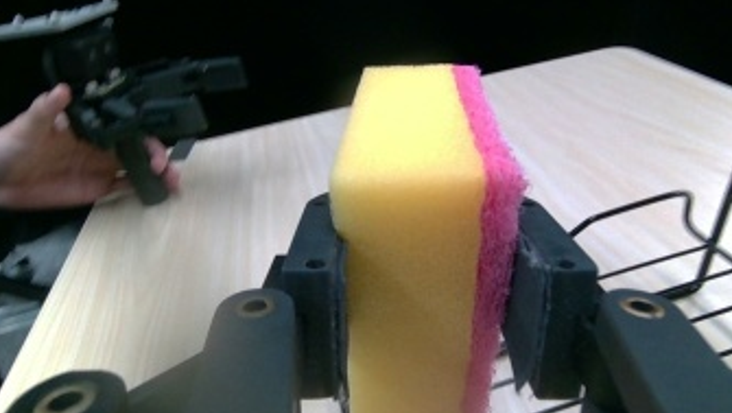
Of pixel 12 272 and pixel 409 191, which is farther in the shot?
pixel 12 272

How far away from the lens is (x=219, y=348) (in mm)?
58

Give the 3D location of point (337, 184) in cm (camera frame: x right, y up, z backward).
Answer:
(-0.4, 0.3, -7.1)

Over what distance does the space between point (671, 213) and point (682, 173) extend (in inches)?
1.99

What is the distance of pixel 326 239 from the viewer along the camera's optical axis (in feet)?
0.255

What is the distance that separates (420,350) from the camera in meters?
0.083

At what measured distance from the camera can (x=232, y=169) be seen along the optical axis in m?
0.448

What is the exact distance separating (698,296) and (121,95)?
401 mm

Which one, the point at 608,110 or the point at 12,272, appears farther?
the point at 12,272

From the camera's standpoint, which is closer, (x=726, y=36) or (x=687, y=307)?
(x=687, y=307)

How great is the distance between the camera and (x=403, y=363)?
0.280 feet

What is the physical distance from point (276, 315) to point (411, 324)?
0.085 ft

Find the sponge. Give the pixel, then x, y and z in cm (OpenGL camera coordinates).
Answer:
(422,256), at (0.9, -0.8, -7.3)

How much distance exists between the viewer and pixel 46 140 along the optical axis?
365mm

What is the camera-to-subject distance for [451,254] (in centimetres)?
7.3

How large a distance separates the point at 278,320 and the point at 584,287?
43mm

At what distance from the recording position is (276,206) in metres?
0.385

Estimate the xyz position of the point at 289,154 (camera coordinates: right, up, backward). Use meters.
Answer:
(-0.072, 0.050, -0.454)
